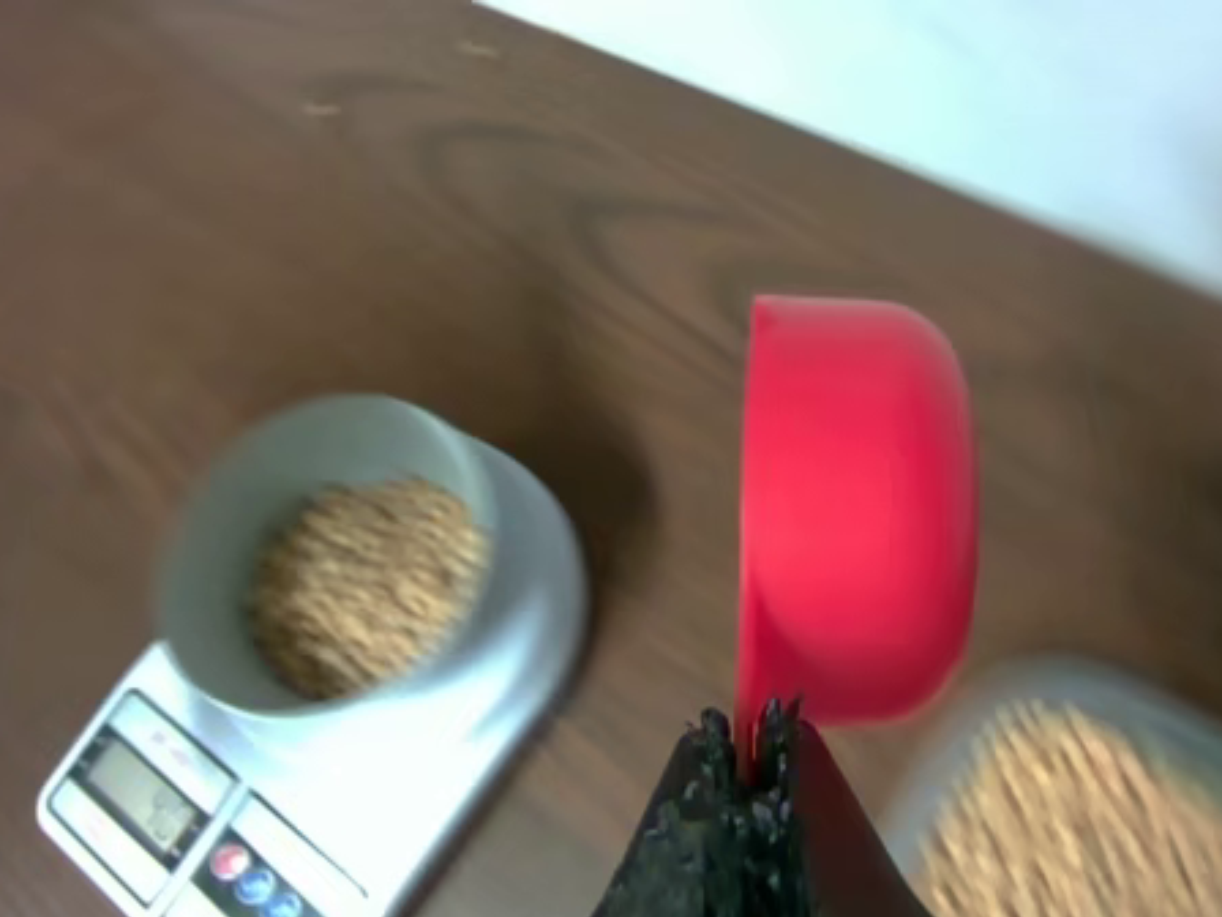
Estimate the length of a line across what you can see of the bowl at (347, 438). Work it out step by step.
Physical size ≈ 11.5 cm
Edge pixels: (327, 399), (327, 710)
Size in pixels = 710 − 399 = 311 px
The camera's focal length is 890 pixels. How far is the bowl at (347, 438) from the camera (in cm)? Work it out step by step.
Depth = focal length × physical size / size in pixels = 890 × 11.5 / 311 = 32.9 cm
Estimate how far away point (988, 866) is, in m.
0.266
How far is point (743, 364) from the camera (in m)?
0.415
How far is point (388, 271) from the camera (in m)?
0.465
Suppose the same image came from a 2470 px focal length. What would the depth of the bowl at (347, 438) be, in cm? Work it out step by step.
Depth = focal length × physical size / size in pixels = 2470 × 11.5 / 311 = 91.3 cm
